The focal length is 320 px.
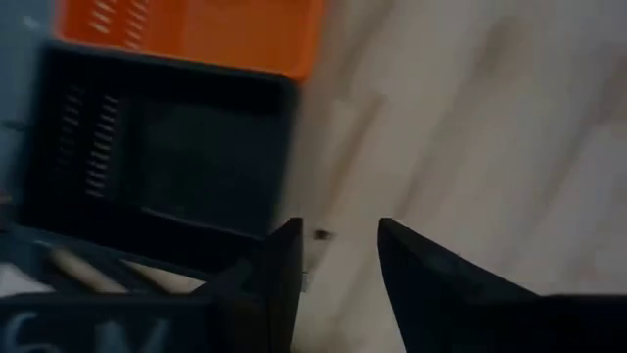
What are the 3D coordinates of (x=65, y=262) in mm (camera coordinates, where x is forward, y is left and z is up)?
(419, 335, -110)

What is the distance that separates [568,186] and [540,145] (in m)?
0.054

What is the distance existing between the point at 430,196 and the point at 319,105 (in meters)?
0.168

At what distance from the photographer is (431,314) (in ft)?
0.228

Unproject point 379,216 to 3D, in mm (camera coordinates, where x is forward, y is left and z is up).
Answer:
(374, -75, -43)

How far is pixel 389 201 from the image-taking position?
1.220 feet

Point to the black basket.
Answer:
(158, 158)

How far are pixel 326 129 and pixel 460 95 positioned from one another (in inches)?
6.19

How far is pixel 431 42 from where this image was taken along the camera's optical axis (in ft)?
1.183

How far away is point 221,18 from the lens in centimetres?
39.0

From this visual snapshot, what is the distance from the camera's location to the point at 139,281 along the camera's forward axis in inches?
15.84

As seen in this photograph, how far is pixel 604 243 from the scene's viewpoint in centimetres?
34.0

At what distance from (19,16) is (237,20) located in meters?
0.317

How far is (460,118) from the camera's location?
0.358 m

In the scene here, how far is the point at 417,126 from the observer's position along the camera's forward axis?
1.198 feet
